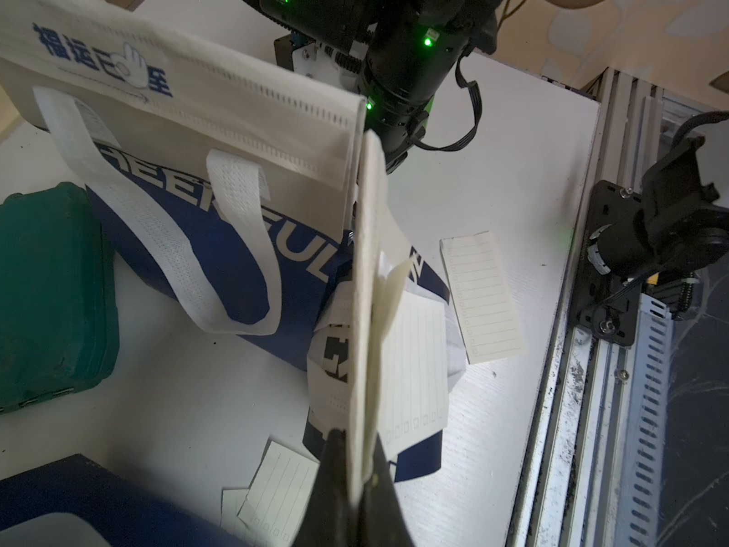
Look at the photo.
From the viewpoint of this photo, point 94,351 is 26.8 centimeters away.
Checking point 284,133 against point 262,206, the farther from the camera turns out to be point 262,206.
The segment joining point 262,206 and point 253,127 has a length of 3.5 centimeters.
The estimated distance from point 688,530 to point 94,351 is 58.2 centimeters.
From point 284,133 to point 648,189 it is 37.9 centimeters.
Point 597,421 appears at a camera distance of 33.0 centimeters.
Of point 648,189 and point 253,127, the shallower in depth is point 253,127.
